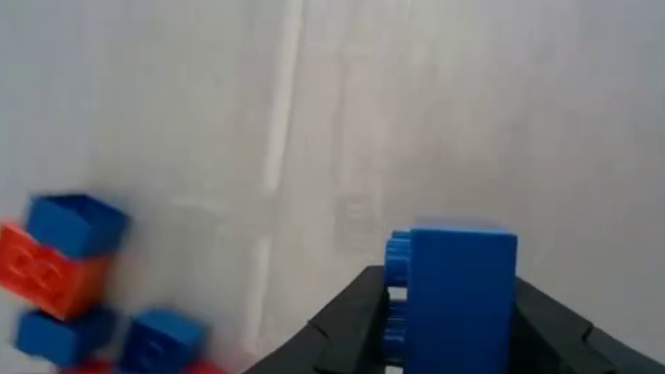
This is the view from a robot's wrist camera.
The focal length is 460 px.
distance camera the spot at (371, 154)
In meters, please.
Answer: The range from the camera to the spot at (371, 154) is 0.23 meters.
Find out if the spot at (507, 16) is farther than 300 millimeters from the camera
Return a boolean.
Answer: False
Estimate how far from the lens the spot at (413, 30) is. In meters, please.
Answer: From the viewpoint of this photo, the spot at (413, 30) is 0.22 meters away.
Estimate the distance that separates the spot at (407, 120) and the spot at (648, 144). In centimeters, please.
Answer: Measured point to point, the spot at (407, 120) and the spot at (648, 144) are 11 centimeters apart.
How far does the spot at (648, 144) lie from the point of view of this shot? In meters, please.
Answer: Looking through the camera, the spot at (648, 144) is about 0.20 meters away.
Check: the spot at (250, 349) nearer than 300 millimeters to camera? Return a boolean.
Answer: True
